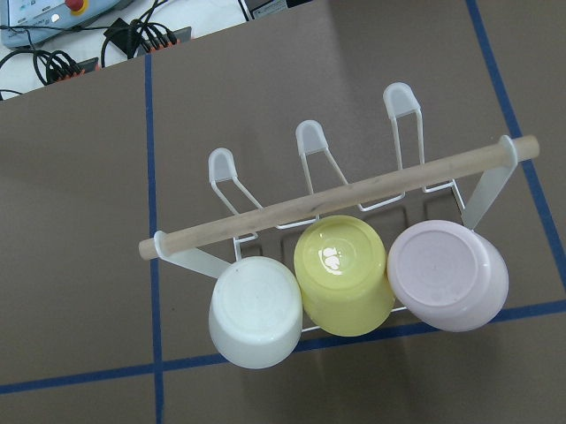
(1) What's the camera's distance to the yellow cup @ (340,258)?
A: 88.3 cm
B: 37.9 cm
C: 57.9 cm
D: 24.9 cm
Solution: D: 24.9 cm
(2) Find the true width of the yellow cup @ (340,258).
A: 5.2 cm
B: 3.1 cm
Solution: A: 5.2 cm
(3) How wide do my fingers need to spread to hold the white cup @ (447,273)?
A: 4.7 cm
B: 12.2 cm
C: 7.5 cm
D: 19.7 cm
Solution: C: 7.5 cm
